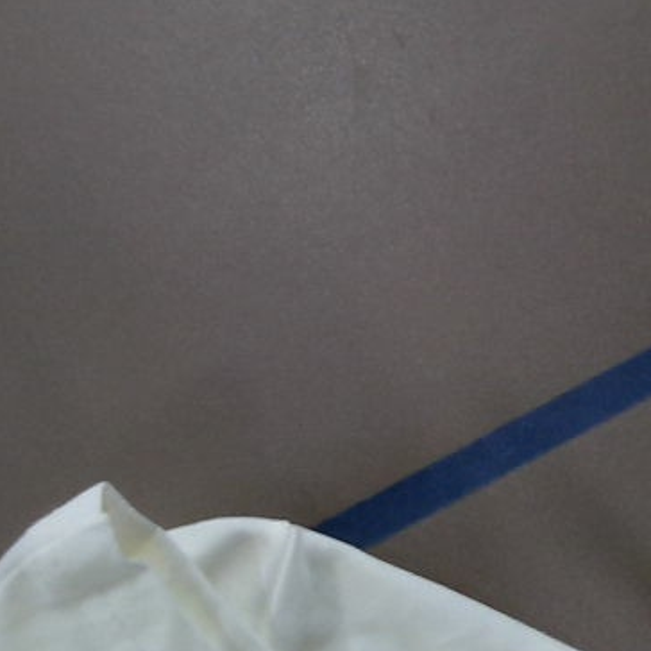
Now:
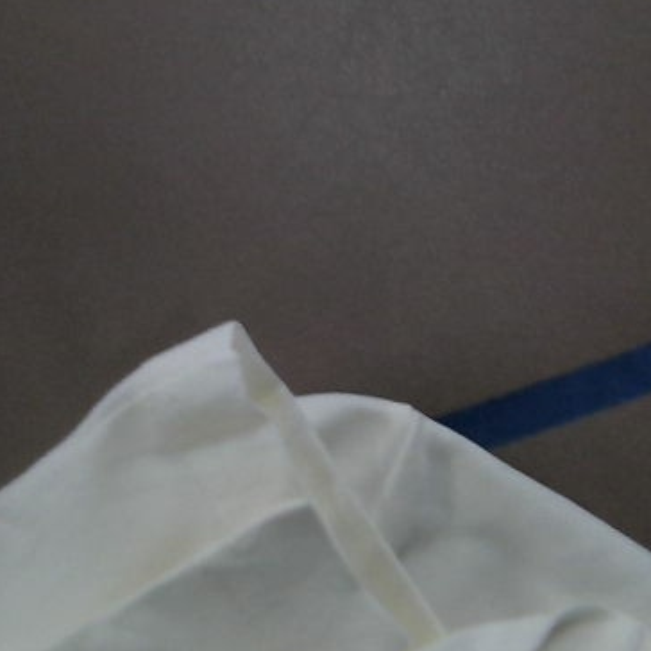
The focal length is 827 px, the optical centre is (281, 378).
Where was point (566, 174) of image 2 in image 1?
[405, 273]
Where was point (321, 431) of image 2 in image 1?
[203, 562]
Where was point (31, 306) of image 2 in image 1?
out of view
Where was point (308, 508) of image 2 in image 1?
[197, 640]
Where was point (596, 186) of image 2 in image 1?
[435, 281]
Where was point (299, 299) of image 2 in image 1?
[175, 428]
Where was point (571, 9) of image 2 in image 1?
[390, 114]
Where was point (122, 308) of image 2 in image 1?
[11, 461]
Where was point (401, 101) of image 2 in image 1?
[244, 224]
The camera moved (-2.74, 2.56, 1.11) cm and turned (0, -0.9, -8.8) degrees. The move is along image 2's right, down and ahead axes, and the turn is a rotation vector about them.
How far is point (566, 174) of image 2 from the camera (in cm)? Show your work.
In image 1: (405, 273)
Lens distortion: small
With the camera's turn undone = (405, 273) rotated by (0, 0.9, 8.8) degrees = (433, 294)
Disparity in x = 433 - 566 = -133 px
Pixels from centre = 433 - 281 = 152 px
Depth = (focal length * move right - pixels from centre * move ahead) / disparity = (827 * (-2.74) - 152 * 1.11) / (-133) = (-2265.98 - 168.72) / (-133) = -2434.7 / (-133) = 18.3 cm
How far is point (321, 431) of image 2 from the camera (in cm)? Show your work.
In image 1: (203, 562)
Lens distortion: small
With the camera's turn undone = (203, 562) rotated by (0, 0.9, 8.8) degrees = (189, 549)
Disparity in x = 189 - 321 = -132 px
Pixels from centre = 189 - 281 = -92 px
Depth = (focal length * move right - pixels from centre * move ahead) / disparity = (827 * (-2.74) - (-92) * 1.11) / (-132) = (-2265.98 - (-102.12)) / (-132) = -2163.86 / (-132) = 16.4 cm
